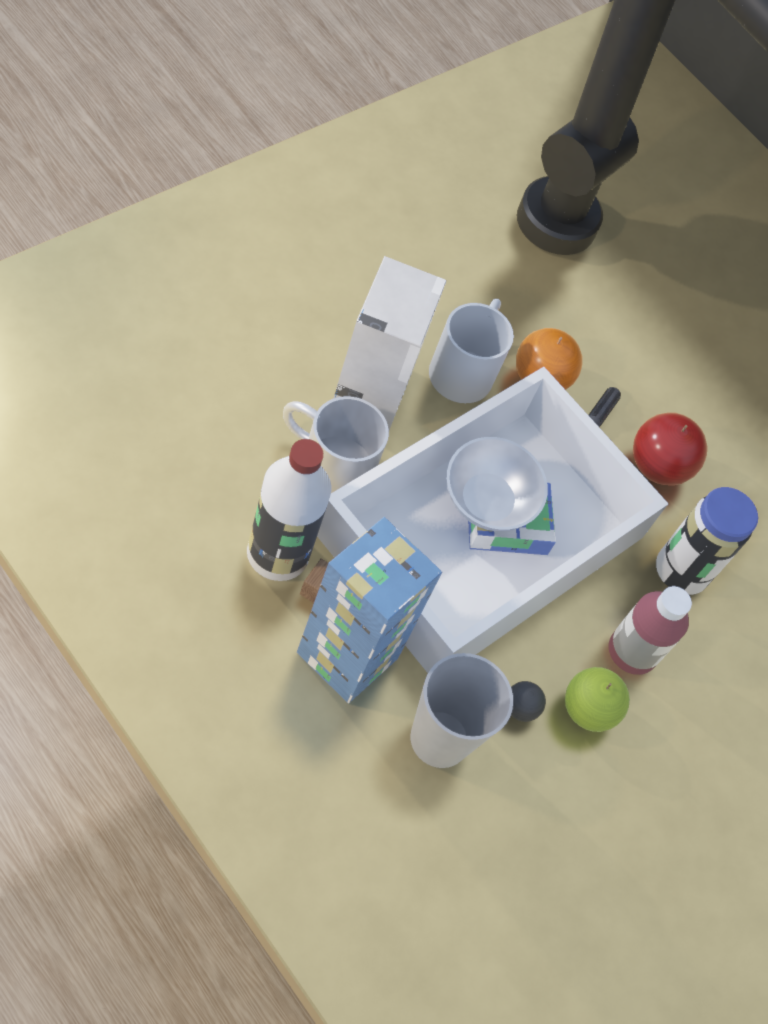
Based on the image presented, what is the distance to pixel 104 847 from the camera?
6.914ft

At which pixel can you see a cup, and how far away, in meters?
(461, 708), 1.376 meters

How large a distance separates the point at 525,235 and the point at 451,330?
0.218m

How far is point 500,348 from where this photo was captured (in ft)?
5.145

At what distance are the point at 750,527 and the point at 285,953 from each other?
605 millimetres

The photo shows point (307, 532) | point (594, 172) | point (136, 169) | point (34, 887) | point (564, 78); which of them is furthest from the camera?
point (136, 169)

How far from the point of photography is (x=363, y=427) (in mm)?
1497

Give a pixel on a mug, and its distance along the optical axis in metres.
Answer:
[477, 339], 1.594 metres

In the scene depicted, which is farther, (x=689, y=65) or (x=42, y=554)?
(x=689, y=65)

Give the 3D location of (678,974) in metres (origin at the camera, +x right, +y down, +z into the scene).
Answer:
(0.272, 0.427, 1.316)

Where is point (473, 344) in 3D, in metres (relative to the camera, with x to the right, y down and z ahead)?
(0.101, -0.188, 1.603)

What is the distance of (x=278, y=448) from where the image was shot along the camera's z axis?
59.31 inches

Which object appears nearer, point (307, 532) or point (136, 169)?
point (307, 532)

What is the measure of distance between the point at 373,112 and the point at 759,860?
995mm

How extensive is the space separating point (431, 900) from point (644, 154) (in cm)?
101.2

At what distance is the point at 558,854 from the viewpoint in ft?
4.427

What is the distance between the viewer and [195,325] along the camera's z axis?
1.562 meters

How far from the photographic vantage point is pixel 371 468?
145.7 centimetres

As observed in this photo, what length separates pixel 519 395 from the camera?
1.519 meters
